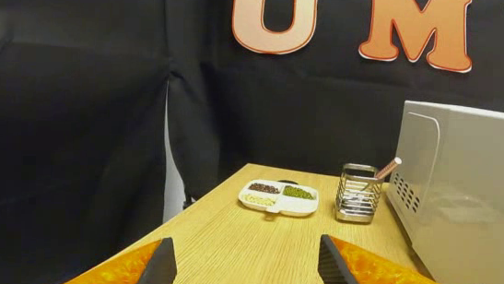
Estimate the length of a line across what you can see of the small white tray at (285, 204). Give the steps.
Actual size ≈ 14.9 cm
Edges: (239, 192), (318, 203)
Size in pixels = √((318 − 239)² + (203 − 192)²) = 80 px
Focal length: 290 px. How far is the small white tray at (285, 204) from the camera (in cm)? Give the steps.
Depth = focal length × actual size ÷ size in pixels = 290 × 14.9 ÷ 80 = 54.0 cm
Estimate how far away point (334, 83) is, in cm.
82.2
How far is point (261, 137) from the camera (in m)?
0.955
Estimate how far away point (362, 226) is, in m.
0.446
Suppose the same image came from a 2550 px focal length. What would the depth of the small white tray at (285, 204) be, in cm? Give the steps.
Depth = focal length × actual size ÷ size in pixels = 2550 × 14.9 ÷ 80 = 474.9 cm
